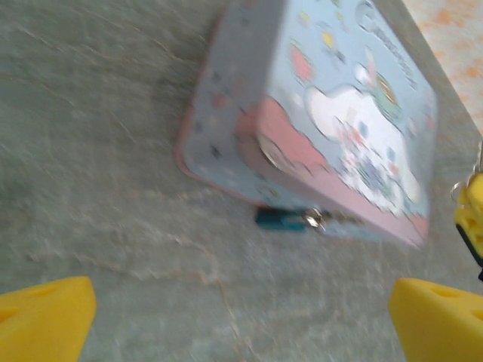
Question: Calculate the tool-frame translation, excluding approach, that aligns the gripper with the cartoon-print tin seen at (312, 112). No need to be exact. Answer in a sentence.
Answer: Move the gripper 3 centimetres to the right and 4 centimetres up.

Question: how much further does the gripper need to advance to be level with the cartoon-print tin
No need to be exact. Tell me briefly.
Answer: 7 centimetres forward.

